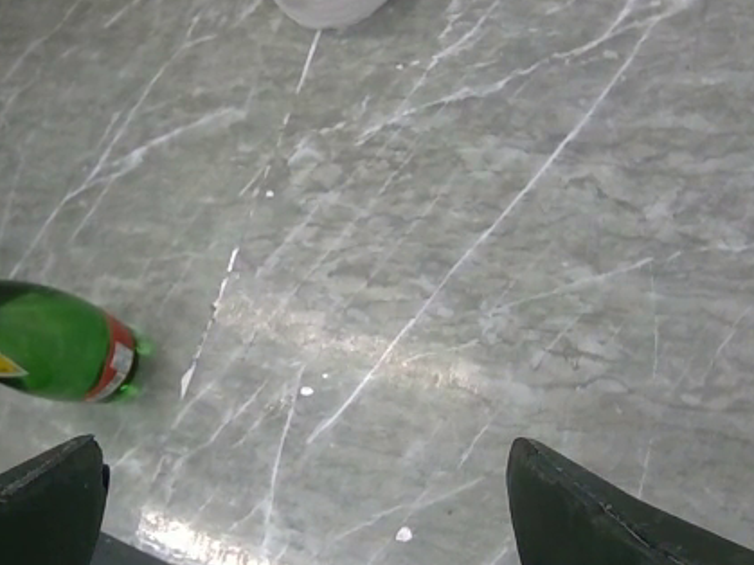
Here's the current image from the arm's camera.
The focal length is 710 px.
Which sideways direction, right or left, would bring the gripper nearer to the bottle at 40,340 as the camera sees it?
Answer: left
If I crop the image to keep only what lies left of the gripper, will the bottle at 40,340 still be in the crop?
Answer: yes
